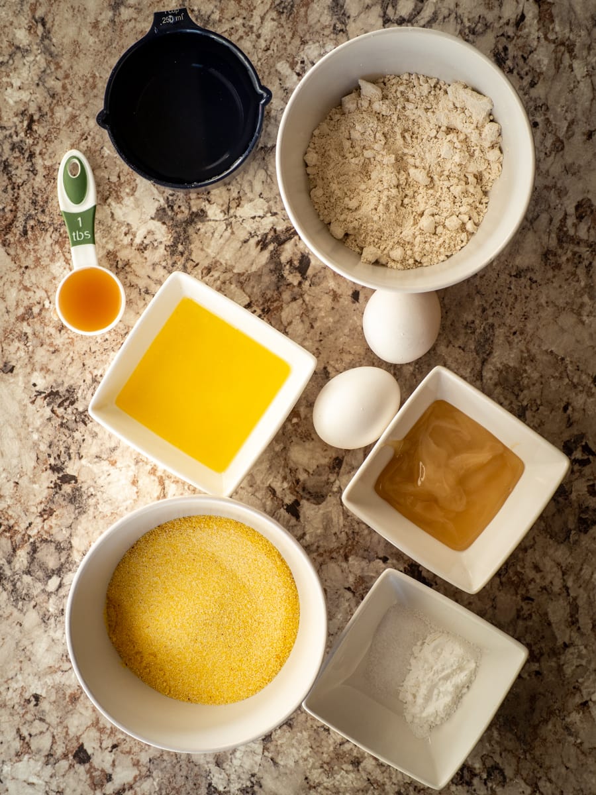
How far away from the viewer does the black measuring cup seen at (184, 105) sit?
20.5 in
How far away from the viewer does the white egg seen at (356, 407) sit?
18.7 in
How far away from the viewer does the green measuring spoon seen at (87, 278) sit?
20.4 in
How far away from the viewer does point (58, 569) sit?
20.9 in
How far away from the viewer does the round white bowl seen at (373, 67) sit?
18.3 in
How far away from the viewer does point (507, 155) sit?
18.0 in
